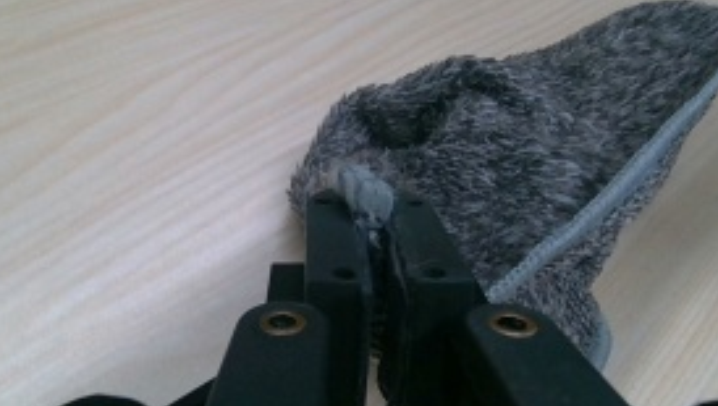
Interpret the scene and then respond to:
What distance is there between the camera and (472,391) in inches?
2.97

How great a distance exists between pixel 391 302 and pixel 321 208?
40mm

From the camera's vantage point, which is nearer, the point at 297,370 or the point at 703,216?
the point at 297,370

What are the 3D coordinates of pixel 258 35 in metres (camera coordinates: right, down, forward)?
(-0.051, -0.083, 0.280)

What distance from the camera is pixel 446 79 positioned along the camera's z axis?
0.647 ft

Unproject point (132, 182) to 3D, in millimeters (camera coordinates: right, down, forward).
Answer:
(-86, -8, 209)

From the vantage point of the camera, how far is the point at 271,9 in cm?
29.5

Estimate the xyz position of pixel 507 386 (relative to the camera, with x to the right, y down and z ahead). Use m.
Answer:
(0.016, 0.020, 0.064)

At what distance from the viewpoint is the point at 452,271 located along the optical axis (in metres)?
0.09

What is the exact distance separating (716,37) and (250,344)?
0.20 meters

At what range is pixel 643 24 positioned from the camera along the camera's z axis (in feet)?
0.68

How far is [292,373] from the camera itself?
64 mm

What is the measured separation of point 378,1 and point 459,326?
0.28 meters

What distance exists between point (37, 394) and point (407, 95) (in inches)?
5.88

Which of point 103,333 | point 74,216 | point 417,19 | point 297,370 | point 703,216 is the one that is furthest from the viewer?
point 417,19

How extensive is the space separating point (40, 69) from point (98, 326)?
12.5 centimetres

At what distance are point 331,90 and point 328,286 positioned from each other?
19.5cm

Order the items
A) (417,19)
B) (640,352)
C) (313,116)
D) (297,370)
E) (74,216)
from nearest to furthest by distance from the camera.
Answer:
(297,370), (74,216), (640,352), (313,116), (417,19)

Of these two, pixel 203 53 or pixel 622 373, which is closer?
pixel 622 373

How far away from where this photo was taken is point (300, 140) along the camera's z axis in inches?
9.56

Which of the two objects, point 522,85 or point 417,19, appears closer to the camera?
point 522,85

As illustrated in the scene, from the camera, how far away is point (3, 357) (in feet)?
0.53

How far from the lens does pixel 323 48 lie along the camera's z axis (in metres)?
0.28
